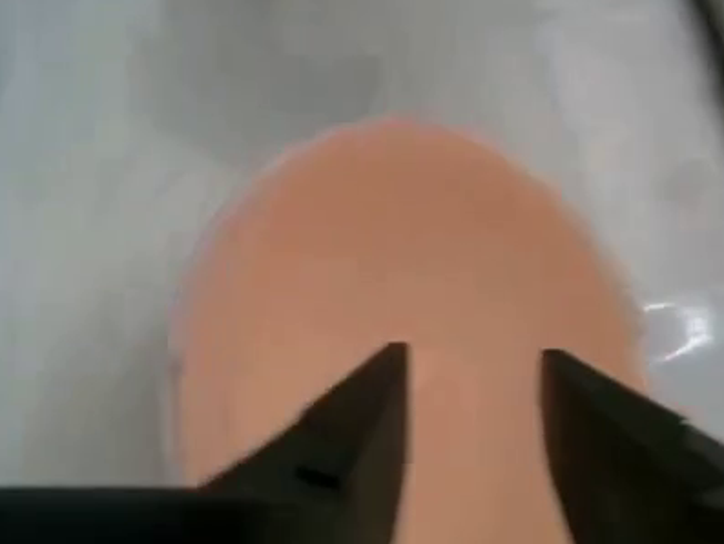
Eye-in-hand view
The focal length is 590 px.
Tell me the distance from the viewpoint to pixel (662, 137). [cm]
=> About 44.7 cm from the camera.
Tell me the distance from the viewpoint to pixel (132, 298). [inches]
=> Around 9.3 in.
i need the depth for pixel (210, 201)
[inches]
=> I'd estimate 10.5 in.
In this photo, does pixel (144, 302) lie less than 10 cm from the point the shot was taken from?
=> nope
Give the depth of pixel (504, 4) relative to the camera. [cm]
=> Approximately 41.8 cm.
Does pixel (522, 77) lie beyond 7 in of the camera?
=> yep
